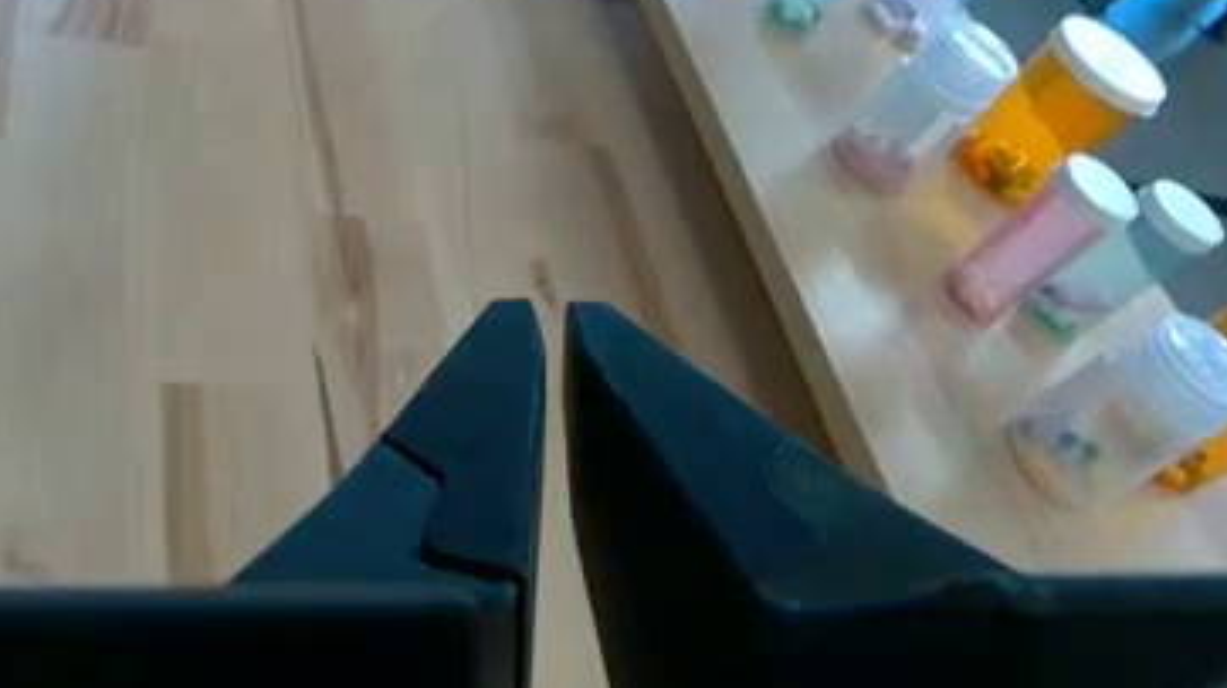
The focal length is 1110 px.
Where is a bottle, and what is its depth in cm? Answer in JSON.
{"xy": [943, 83], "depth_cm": 38.5}
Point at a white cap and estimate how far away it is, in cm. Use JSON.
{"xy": [1103, 59], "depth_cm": 39.7}
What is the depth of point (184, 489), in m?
0.276
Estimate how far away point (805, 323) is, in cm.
34.6
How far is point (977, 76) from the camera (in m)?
0.379
